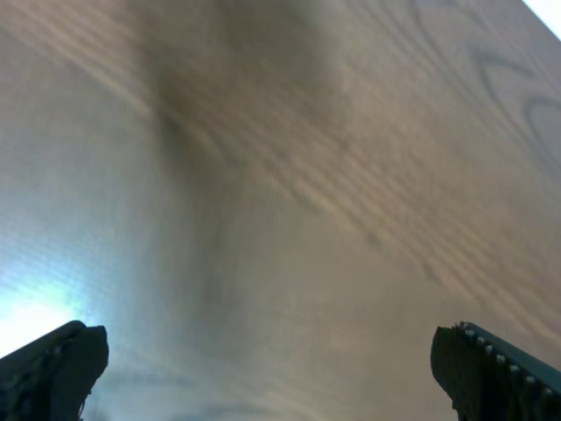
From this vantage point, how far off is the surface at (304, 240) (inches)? Looks like 14.0 inches.
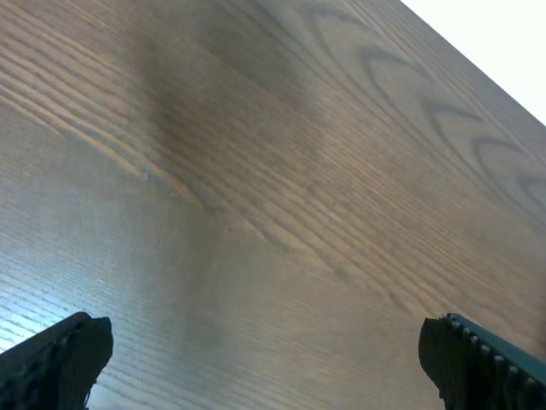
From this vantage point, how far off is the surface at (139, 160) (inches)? Looks like 13.2 inches.
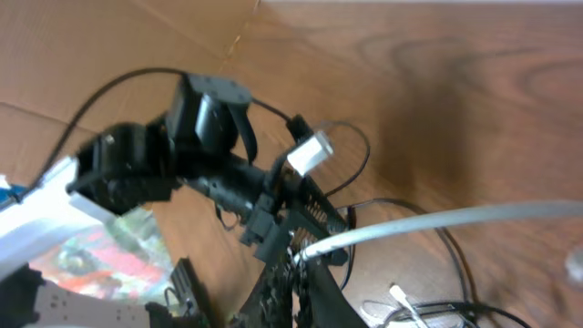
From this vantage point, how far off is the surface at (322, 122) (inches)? Looks like 22.8 inches.
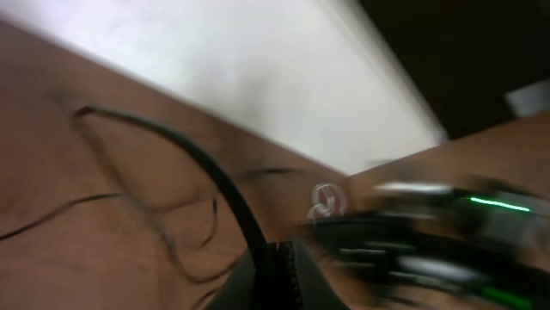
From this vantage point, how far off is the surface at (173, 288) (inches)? Looks like 18.1 inches.
